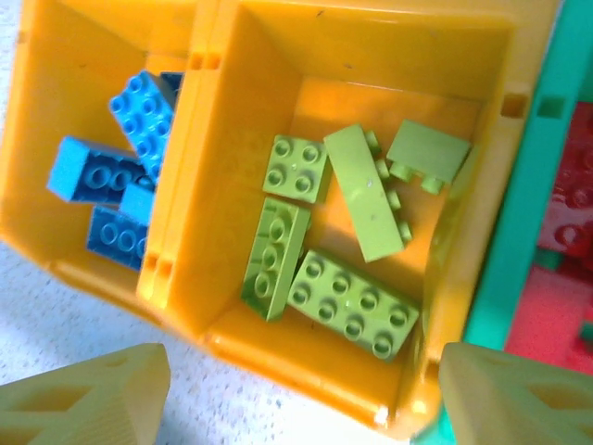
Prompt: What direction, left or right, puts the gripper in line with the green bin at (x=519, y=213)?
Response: Hmm, right.

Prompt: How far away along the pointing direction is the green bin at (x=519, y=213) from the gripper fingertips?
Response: Something like 1.2 inches.

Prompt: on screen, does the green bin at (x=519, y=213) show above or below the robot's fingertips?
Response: In the image, the green bin at (x=519, y=213) is above the robot's fingertips.

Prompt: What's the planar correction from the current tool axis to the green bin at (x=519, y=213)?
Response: It's 2.6 inches to the right and 1.1 inches up in the gripper's frame.

